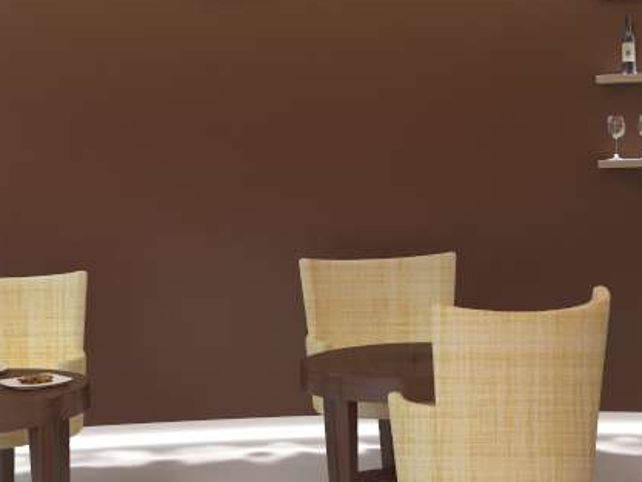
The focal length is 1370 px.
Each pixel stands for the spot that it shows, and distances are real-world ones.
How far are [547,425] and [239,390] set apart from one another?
314 cm

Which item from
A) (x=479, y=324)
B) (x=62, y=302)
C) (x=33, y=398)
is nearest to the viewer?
(x=479, y=324)

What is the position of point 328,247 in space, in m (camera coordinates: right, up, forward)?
(0.04, -0.03, 7.21)

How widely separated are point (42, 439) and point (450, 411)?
147cm

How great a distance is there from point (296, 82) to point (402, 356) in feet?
7.15

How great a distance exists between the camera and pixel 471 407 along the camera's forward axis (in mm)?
4325

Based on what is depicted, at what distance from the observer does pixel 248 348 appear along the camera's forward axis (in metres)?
7.25

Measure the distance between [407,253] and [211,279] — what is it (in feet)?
3.41

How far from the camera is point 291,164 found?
23.6 ft

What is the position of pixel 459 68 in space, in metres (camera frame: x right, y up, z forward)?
(0.72, 0.90, 7.09)

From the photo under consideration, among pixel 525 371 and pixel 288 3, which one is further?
pixel 288 3

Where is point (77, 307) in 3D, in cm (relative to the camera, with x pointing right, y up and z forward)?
(-106, -29, 601)

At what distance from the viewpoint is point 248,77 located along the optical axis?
23.5 ft

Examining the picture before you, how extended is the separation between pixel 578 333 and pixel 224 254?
3.16 metres

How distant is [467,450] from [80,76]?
3.57 meters

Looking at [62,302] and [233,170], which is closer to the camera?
[62,302]

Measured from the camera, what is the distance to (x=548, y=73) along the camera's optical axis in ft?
23.0

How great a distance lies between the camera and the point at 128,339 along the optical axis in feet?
23.7

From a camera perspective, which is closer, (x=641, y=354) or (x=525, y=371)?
(x=525, y=371)

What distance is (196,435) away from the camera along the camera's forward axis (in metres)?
7.37

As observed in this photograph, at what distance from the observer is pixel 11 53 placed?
706 cm

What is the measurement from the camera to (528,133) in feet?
23.1

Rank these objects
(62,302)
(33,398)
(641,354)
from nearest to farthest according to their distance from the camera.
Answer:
(33,398) < (62,302) < (641,354)
